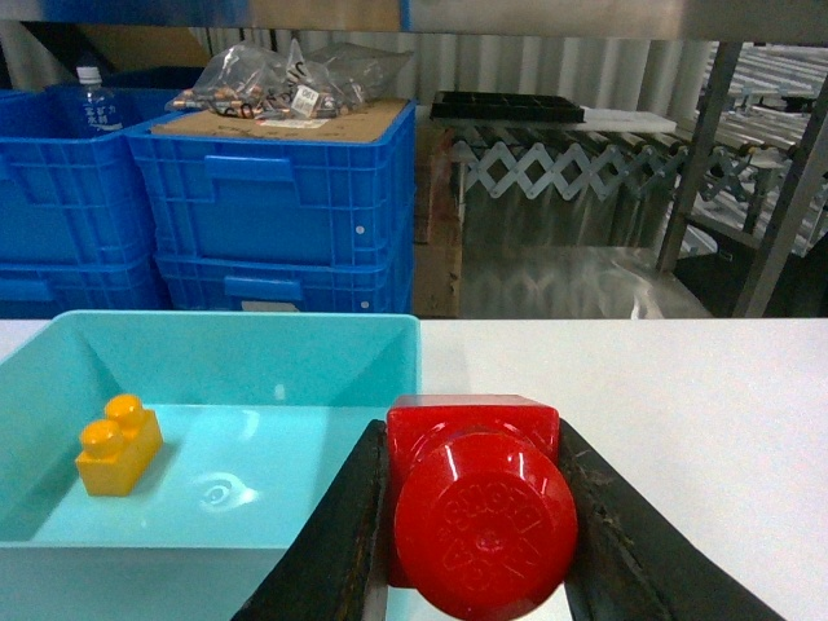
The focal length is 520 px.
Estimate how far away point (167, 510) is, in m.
0.394
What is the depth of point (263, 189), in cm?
63.5
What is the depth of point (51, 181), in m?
0.607
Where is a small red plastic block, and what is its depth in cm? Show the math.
Location: (484, 507)
Opposite edges: (394, 509), (573, 506)
Apparent size = sqrt((573 - 394)^2 + (509 - 506)^2) = 179 px
Actual size: about 2.6 cm
Distance = focal length * actual size / apparent size = 520 * 2.6 / 179 = 7.6 cm
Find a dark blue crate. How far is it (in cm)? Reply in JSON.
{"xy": [234, 199], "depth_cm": 64.5}
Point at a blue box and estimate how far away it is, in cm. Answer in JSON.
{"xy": [263, 397], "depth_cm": 49.6}
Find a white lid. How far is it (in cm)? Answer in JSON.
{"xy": [91, 74], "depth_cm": 86.2}
